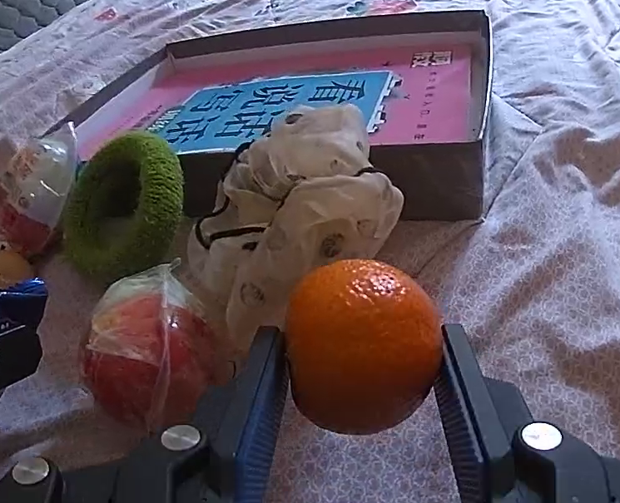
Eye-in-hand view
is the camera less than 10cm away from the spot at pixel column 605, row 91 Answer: no
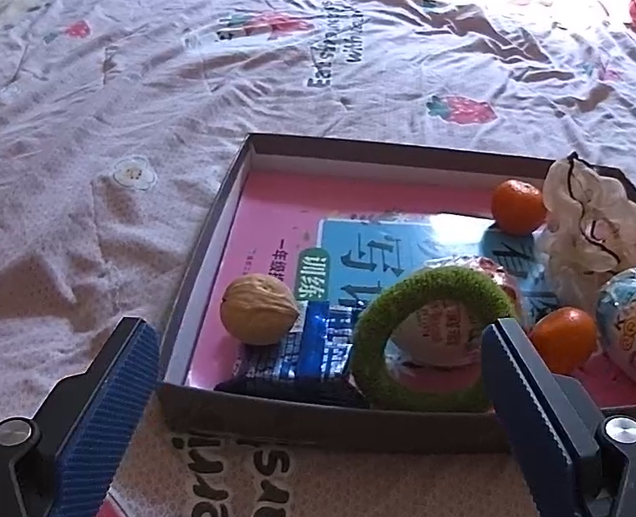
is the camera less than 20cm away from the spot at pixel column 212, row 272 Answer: no
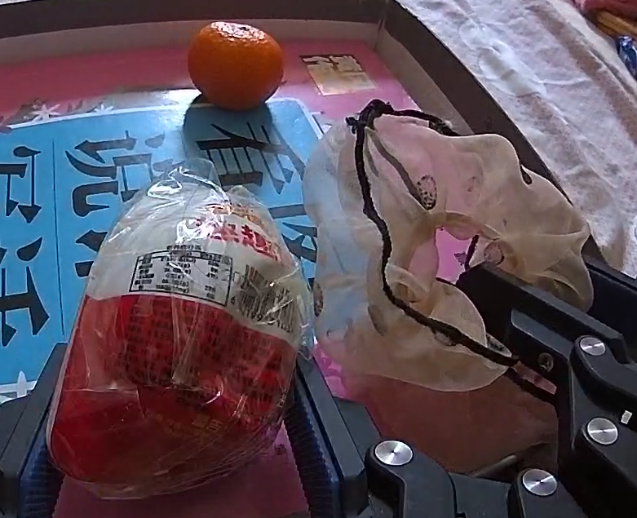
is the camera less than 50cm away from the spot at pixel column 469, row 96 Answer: yes
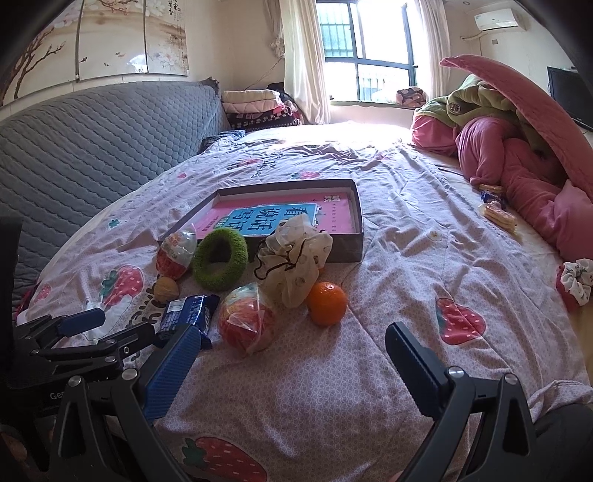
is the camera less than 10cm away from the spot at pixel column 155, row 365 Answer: yes
